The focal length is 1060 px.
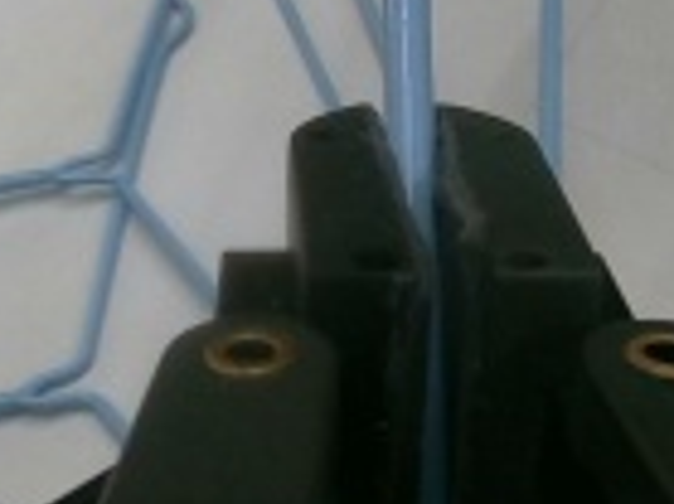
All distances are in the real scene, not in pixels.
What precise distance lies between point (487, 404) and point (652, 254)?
0.254 meters

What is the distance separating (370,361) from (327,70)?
291mm

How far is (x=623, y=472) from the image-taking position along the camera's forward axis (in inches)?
2.82

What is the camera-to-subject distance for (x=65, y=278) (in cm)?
31.6

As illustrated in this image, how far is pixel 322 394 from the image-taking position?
0.076 meters

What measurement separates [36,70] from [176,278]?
103 millimetres

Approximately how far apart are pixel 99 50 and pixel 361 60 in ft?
0.302

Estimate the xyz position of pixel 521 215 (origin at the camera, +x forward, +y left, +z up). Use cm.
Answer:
(9.4, -1.6, 0.3)

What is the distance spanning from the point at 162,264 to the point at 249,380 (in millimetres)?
248

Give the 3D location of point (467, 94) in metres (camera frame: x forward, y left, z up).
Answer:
(0.364, -0.045, 0.054)

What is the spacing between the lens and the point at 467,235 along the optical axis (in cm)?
9.3

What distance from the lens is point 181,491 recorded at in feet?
0.214

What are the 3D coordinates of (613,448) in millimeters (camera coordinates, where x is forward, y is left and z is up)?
(74, -19, -14)

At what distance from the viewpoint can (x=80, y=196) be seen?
1.096 feet

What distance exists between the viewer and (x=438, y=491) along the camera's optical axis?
93mm

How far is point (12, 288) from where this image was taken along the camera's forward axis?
31.3 cm

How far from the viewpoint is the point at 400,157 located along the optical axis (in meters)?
0.111

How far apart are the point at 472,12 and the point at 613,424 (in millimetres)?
331
